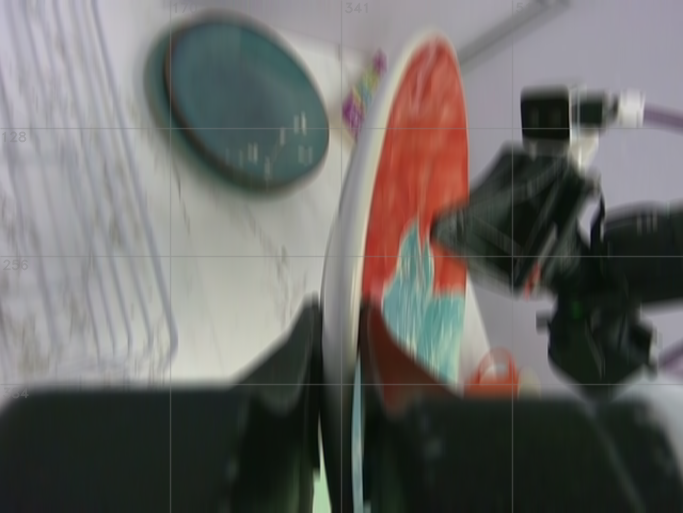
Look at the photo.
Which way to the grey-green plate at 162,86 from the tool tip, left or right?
left
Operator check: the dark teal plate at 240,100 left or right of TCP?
left
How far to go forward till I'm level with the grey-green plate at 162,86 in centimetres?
32.9 centimetres
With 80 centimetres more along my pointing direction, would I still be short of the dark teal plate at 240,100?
no
